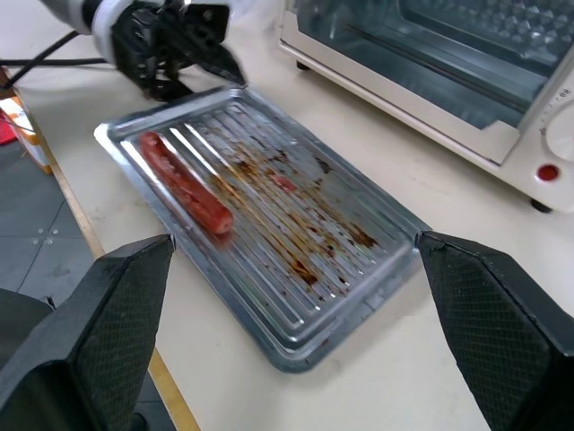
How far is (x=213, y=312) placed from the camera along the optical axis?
22.6cm

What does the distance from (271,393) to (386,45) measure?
36.9 cm

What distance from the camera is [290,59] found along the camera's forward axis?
1.518ft

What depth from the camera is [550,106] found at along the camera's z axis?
25.7 cm

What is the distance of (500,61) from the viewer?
0.362 meters

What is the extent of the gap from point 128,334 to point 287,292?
16.4cm

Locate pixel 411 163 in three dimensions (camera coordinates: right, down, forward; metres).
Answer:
(0.126, -0.050, 0.348)

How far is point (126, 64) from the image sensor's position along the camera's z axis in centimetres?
28.0

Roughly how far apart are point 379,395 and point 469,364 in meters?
0.140

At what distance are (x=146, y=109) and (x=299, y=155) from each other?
154 mm

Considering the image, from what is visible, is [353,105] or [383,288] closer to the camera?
[383,288]

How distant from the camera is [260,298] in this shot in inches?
8.83

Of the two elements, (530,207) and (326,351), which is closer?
(326,351)

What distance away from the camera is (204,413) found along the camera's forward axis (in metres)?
0.188

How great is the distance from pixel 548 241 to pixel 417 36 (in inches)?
10.29

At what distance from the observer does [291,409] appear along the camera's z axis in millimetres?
190

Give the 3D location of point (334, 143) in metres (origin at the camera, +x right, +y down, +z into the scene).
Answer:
(0.051, -0.071, 0.353)

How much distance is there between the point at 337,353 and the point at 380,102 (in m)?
0.248

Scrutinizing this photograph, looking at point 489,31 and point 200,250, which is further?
point 489,31

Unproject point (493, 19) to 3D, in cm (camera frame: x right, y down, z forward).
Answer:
(22.2, -20.6, 36.8)

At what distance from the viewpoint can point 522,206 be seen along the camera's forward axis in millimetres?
319
